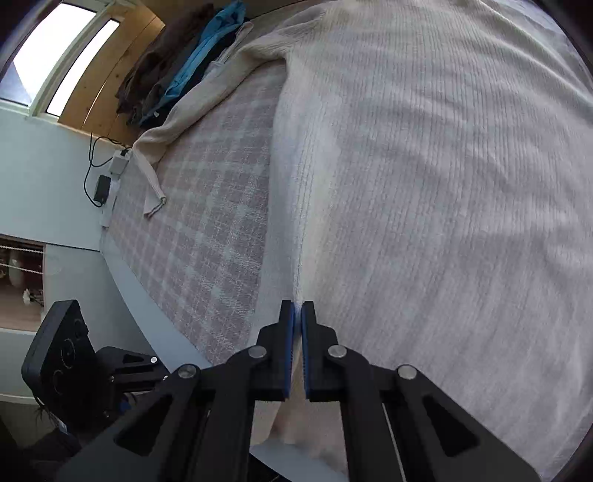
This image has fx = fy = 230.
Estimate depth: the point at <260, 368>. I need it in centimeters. 7 cm.
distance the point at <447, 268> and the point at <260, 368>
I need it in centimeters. Approximately 12 cm.
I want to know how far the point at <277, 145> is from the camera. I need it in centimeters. 15 cm from the camera.
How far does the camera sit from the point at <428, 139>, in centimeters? Somewhere near 12 cm.
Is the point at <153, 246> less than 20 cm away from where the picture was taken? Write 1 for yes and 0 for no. 0
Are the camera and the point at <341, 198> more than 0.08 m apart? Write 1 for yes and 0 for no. 1
